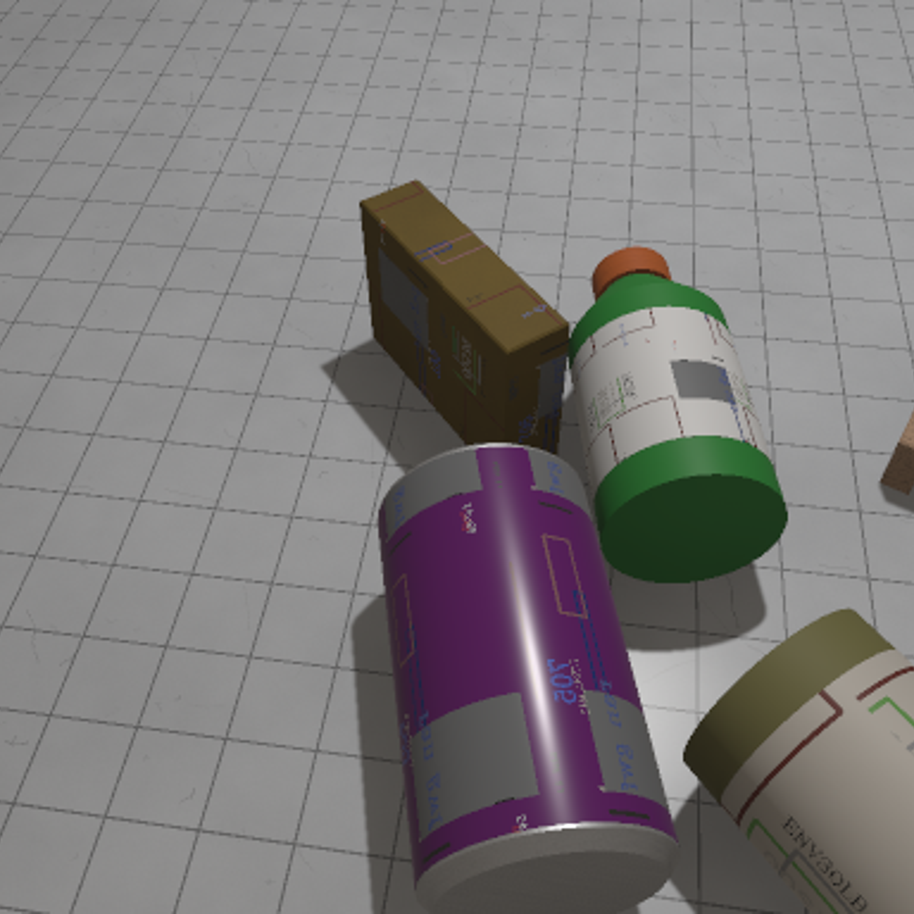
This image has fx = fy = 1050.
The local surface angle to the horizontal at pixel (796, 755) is 41°.
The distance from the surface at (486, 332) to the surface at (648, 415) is 5.7 centimeters.
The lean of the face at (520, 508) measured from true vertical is 77°.
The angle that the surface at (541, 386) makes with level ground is 90°.
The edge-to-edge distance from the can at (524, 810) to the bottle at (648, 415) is 0.3 centimeters.
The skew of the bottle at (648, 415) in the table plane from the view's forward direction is 2°.
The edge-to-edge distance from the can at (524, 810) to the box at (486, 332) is 3.1 centimeters.
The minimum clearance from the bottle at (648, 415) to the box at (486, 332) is 0.5 centimeters.
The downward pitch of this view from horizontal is 50°.
